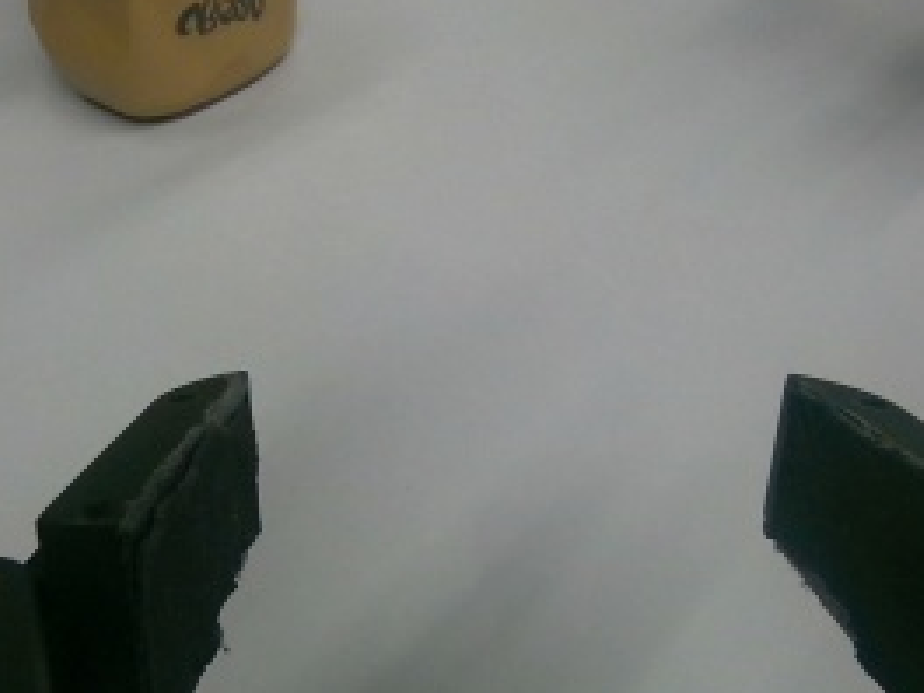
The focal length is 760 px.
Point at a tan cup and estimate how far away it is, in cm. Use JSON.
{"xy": [162, 26], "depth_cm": 22.2}
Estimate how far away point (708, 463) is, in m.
0.198
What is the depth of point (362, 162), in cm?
24.8
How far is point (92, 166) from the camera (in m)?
0.234
